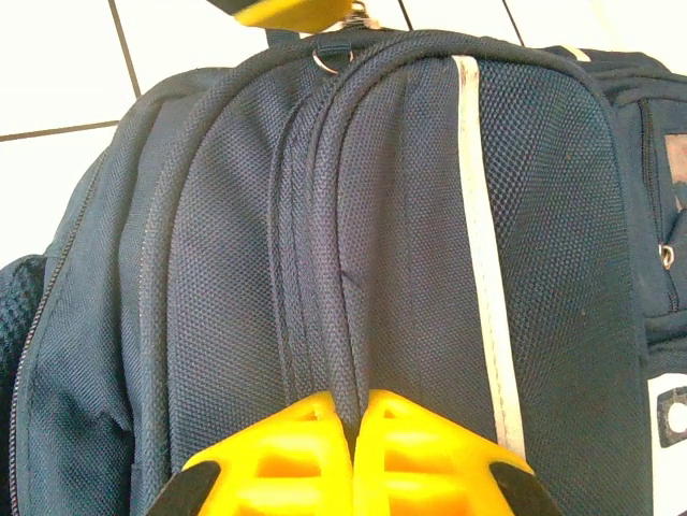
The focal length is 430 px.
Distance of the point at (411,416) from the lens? The camera is separated from the point at (411,416) by 7.8 cm.
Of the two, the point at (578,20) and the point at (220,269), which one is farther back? Of the point at (578,20) and the point at (220,269), the more remote from the camera is the point at (578,20).
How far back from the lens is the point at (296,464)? Along the camera's viewing axis, the point at (296,464) is 7.1 cm out.
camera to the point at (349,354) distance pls The distance between the lens and the point at (349,354) is 8.5 cm.
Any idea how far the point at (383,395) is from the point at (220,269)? The direct distance between the point at (383,395) and the point at (220,269) works out to 4.5 cm.
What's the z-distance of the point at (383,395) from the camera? The estimated depth of the point at (383,395) from the camera is 8.8 cm.
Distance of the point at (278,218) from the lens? The distance from the camera to the point at (278,218) is 9.7 cm.
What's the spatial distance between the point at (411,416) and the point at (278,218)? The distance of the point at (411,416) from the point at (278,218) is about 5.1 cm.
